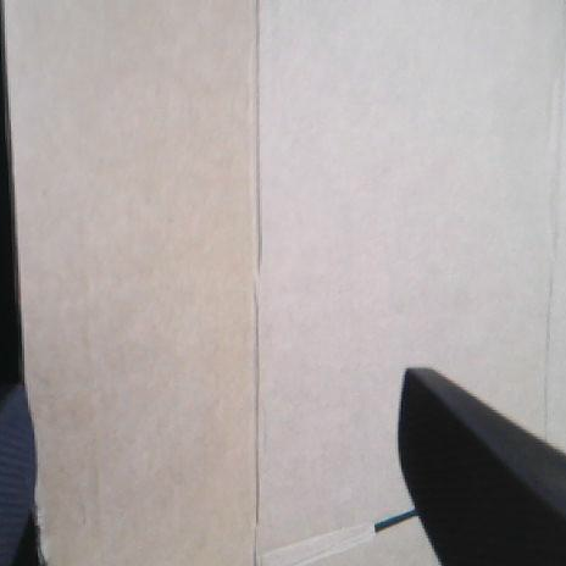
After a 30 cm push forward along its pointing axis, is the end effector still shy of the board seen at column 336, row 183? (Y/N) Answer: N
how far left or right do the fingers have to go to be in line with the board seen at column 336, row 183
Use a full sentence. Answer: Seen from the wrist camera, the board seen at column 336, row 183 is offset from the fingertips by 4.9 cm right.
